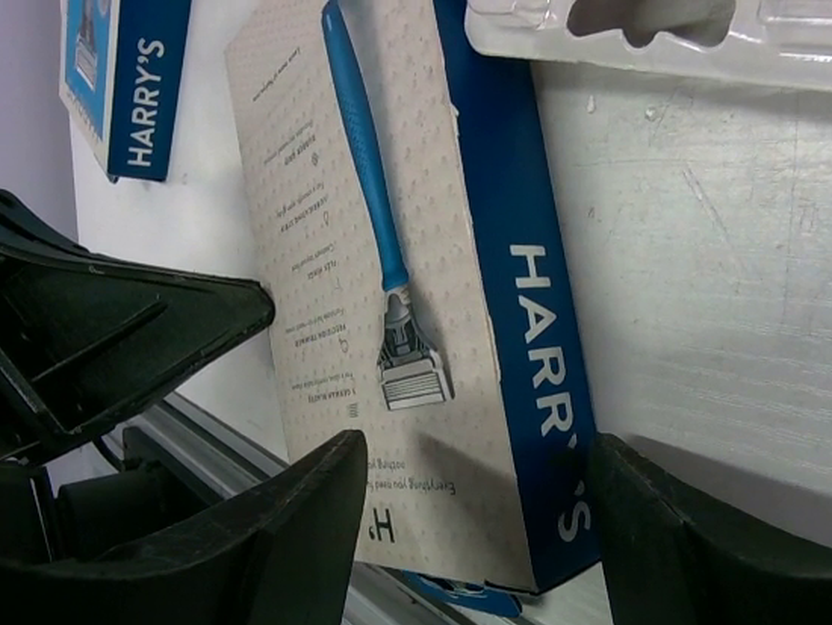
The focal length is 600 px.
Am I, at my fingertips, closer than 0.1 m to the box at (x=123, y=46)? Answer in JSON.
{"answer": false}

